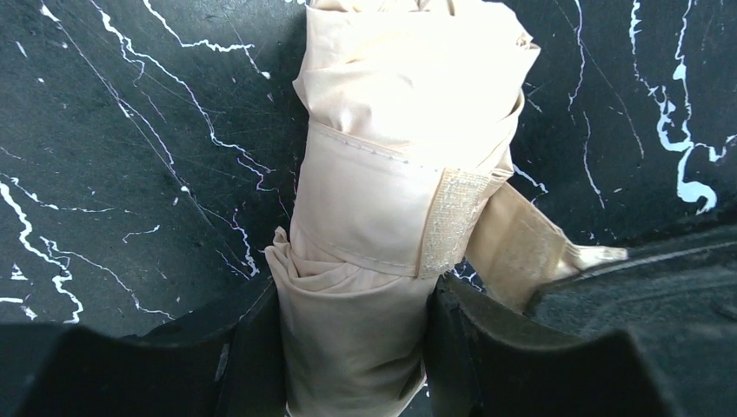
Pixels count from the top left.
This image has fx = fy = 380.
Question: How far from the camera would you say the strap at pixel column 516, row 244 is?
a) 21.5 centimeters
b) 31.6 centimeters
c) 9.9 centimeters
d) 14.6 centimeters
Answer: c) 9.9 centimeters

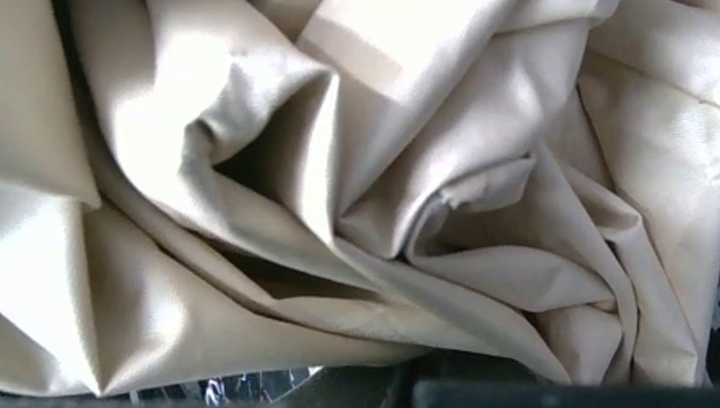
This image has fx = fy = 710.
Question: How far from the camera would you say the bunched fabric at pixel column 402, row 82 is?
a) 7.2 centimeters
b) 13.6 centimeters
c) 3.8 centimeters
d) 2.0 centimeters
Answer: a) 7.2 centimeters

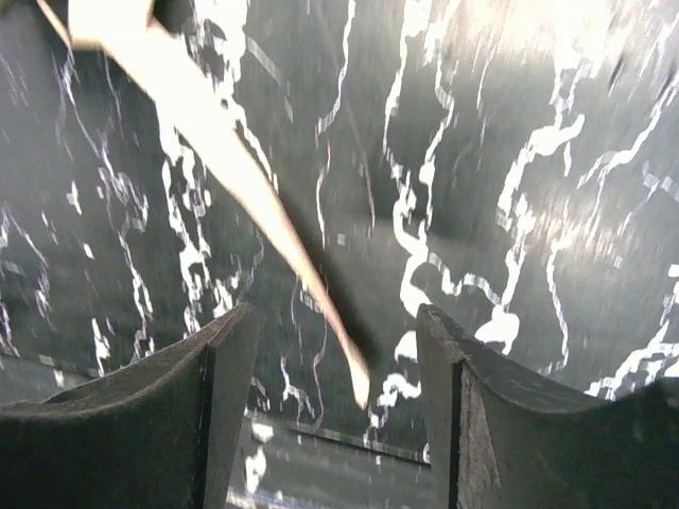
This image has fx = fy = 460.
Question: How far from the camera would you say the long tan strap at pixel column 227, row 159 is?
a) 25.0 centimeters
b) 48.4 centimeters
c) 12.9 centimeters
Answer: a) 25.0 centimeters

